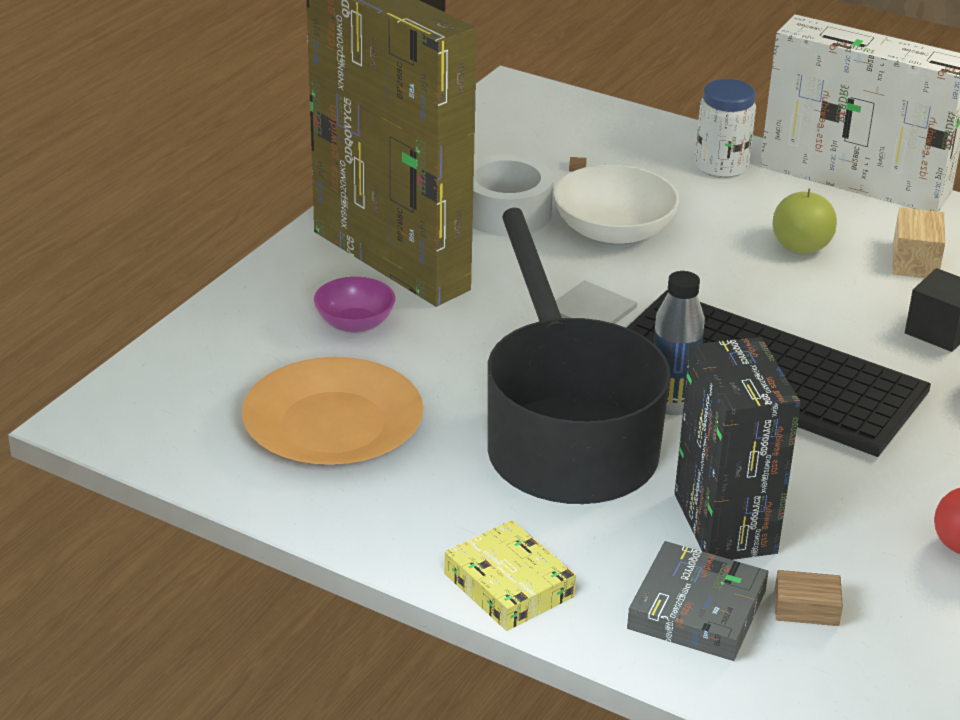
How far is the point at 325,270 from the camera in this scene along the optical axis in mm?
2025

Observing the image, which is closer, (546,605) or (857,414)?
(546,605)

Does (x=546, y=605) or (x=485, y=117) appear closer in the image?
(x=546, y=605)

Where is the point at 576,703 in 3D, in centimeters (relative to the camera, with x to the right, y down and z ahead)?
(14.2, 50.5, 272.2)

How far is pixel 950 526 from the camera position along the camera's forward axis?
163.0 cm

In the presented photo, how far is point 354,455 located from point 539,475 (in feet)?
0.584

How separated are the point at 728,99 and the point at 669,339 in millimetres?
488

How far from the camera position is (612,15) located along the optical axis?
4711 millimetres

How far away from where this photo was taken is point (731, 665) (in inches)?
60.45

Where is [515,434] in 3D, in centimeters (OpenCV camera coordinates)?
(3.2, 6.8, 168.5)

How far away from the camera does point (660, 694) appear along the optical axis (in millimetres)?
1506

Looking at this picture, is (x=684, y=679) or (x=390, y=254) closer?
(x=684, y=679)

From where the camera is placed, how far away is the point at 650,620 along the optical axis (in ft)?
5.090

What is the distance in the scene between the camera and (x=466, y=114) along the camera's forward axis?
73.51 inches

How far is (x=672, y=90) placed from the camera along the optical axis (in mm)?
4371

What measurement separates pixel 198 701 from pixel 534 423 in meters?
1.226

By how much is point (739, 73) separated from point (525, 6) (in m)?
0.624

